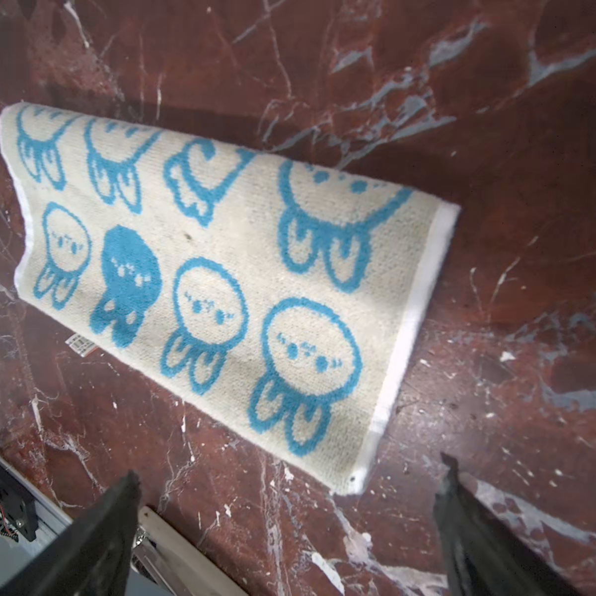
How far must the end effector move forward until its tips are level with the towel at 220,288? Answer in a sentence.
The along-axis distance from the fingertips to the towel at 220,288 works out to 93 mm.
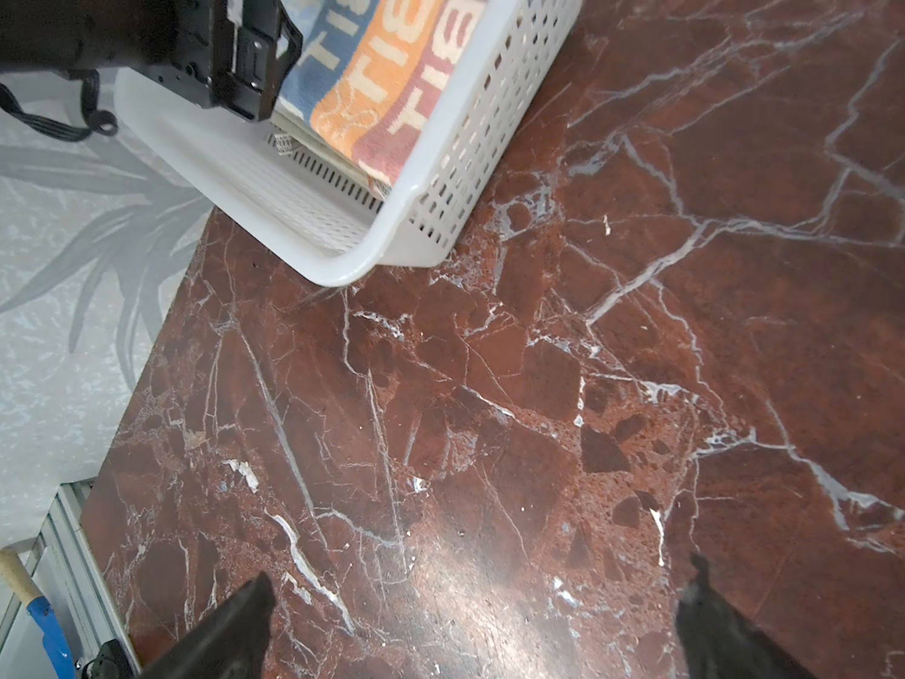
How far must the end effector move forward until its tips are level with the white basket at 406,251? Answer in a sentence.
The along-axis distance from the fingertips to the white basket at 406,251 works out to 179 mm.
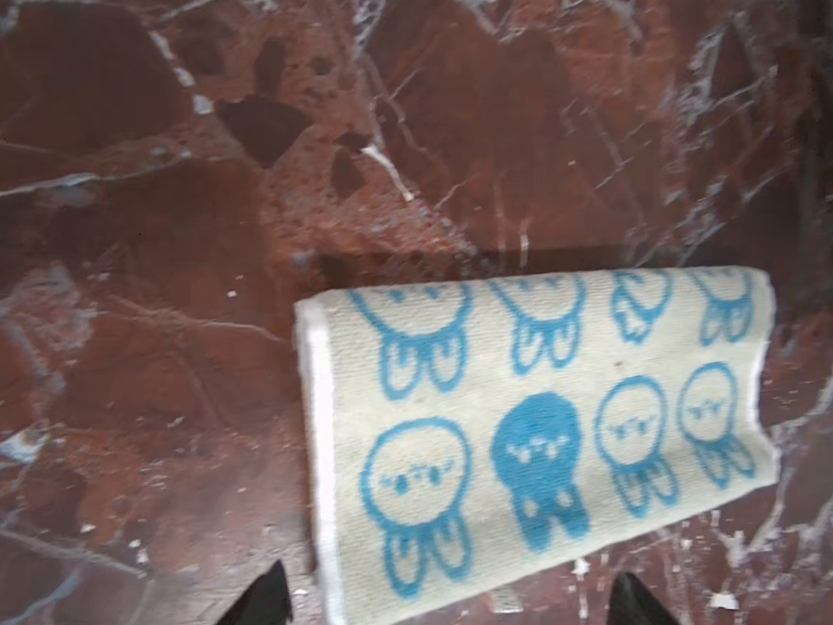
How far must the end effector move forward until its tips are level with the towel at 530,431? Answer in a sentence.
The along-axis distance from the fingertips to the towel at 530,431 works out to 123 mm.
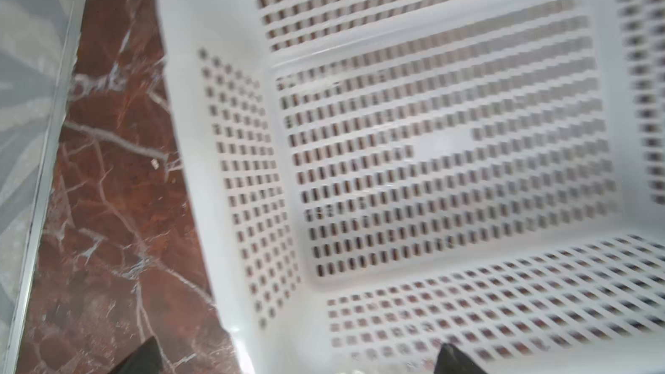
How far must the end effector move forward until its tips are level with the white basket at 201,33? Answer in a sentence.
The along-axis distance from the fingertips to the white basket at 201,33 works out to 131 mm.
